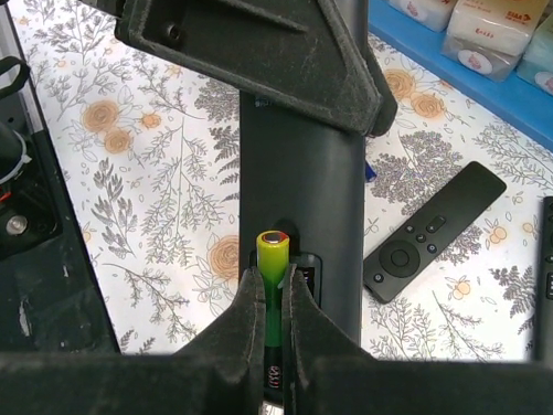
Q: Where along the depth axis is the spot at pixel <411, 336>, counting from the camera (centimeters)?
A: 33.1 cm
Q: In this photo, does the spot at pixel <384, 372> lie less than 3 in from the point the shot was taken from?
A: yes
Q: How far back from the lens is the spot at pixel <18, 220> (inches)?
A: 15.9 in
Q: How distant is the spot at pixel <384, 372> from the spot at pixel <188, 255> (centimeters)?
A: 35.7 cm
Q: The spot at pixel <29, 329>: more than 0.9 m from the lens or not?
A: no
